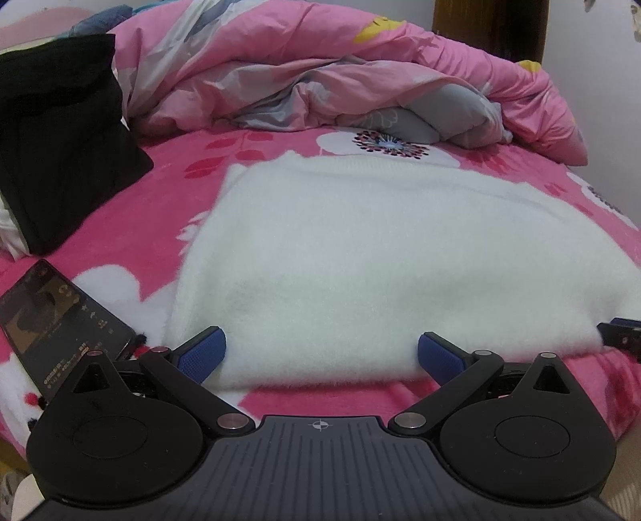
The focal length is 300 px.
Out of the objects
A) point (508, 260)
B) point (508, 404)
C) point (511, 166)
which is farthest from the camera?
point (511, 166)

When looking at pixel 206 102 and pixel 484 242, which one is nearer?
pixel 484 242

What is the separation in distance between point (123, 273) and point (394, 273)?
19.3cm

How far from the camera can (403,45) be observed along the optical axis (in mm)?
477

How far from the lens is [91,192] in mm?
262

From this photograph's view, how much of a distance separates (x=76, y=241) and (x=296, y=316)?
0.791 feet

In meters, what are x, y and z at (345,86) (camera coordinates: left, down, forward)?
(-0.042, -0.312, 0.459)

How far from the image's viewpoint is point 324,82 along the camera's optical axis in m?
0.465

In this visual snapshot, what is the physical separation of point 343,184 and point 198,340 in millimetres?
189

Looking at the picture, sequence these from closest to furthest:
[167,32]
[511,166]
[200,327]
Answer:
[200,327] → [167,32] → [511,166]

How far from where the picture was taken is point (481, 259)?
0.589 feet

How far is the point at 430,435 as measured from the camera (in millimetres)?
61

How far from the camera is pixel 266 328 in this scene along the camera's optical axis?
5.86 inches

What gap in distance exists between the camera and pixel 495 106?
0.577 metres

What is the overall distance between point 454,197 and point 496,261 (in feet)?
0.308

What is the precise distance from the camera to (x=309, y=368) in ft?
0.463

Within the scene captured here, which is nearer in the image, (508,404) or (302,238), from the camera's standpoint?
(508,404)

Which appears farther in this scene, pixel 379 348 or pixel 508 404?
pixel 379 348

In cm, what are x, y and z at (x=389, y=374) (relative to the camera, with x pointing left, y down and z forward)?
(-3.5, 5.5, 14.4)

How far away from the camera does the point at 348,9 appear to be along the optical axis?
1.462 feet

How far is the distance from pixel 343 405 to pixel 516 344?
107 mm

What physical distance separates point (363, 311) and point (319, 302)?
0.024 metres

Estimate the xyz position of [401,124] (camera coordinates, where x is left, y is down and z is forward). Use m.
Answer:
(-0.149, -0.262, 0.503)
